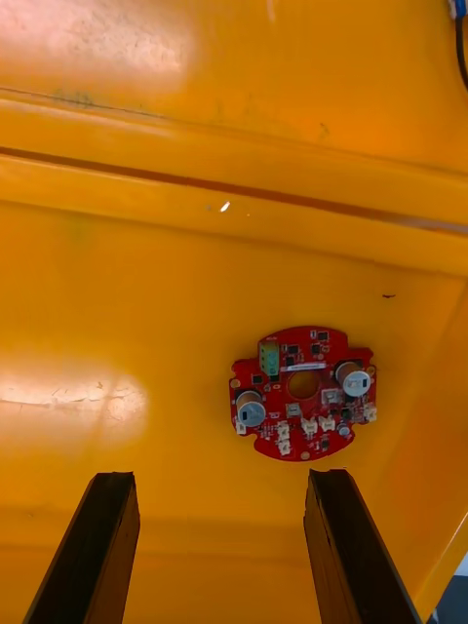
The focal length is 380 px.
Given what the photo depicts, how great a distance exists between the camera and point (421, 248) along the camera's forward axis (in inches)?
5.75

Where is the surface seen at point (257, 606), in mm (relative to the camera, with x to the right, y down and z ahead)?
(25, 229, 285)

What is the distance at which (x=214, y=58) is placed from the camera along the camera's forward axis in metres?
0.174

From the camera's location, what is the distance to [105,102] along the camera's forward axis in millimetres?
178

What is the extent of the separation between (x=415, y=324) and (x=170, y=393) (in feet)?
0.520

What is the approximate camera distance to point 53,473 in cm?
26.4

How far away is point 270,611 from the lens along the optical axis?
28.4 cm

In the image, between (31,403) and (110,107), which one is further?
(31,403)

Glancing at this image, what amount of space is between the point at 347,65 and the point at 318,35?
1.9 centimetres

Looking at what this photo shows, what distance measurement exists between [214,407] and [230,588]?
15.8 centimetres

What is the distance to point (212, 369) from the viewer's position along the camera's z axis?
9.37 inches

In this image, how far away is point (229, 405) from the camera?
0.249m

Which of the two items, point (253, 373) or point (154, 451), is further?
point (154, 451)

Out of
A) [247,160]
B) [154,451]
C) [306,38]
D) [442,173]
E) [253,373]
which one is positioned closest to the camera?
[247,160]

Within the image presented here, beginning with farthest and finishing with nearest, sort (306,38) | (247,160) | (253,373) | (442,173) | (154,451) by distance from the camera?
(154,451) > (253,373) > (442,173) > (306,38) > (247,160)

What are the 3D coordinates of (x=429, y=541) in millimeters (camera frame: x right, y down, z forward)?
(129, 151, 239)

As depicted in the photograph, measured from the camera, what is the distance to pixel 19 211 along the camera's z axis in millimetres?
195

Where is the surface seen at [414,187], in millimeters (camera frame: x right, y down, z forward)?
(68, -41, 137)

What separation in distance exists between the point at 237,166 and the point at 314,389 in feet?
0.520

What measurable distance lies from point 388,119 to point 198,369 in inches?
6.74

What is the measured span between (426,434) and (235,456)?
127mm

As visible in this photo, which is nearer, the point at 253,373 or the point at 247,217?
the point at 247,217

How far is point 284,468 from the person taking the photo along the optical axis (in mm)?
274
